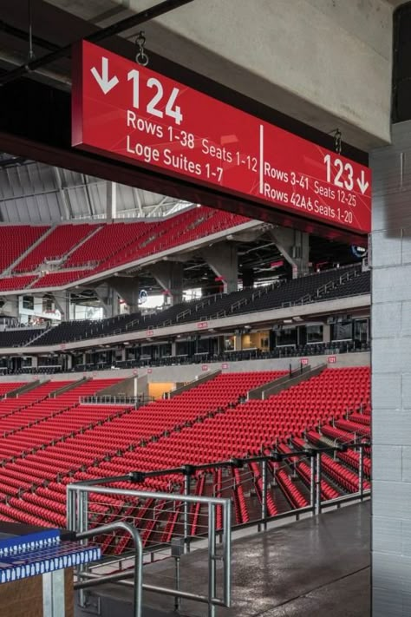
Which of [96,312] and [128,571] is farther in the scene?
[96,312]

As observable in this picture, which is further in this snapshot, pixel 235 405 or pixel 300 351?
pixel 300 351

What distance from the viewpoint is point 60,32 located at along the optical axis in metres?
3.58

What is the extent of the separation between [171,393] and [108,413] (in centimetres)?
274

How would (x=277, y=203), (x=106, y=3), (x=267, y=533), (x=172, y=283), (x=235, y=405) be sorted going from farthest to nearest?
1. (x=172, y=283)
2. (x=235, y=405)
3. (x=267, y=533)
4. (x=277, y=203)
5. (x=106, y=3)

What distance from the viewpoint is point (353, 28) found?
187 inches

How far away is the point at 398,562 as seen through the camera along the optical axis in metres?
4.71

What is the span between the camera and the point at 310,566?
582 cm

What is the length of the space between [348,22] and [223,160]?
164 centimetres

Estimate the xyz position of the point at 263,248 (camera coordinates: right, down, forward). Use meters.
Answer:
(3.38, -3.50, 40.38)

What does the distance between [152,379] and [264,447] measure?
20249 millimetres

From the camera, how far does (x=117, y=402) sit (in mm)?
32375

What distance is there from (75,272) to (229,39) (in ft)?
141

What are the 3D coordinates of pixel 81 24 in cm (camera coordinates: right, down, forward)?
(-63, -143, 349)

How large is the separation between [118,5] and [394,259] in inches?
106

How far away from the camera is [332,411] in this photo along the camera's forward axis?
18.0 meters

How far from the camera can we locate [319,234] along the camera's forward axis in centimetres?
545

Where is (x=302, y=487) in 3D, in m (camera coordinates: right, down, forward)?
(1.71, 3.17, 12.22)

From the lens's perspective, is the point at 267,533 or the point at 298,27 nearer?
the point at 298,27

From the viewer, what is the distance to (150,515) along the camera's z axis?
11555 mm

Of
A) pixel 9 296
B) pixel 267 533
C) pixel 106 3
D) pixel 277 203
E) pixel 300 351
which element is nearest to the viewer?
pixel 106 3

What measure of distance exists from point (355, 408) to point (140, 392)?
19.7 metres

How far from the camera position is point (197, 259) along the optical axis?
140 ft
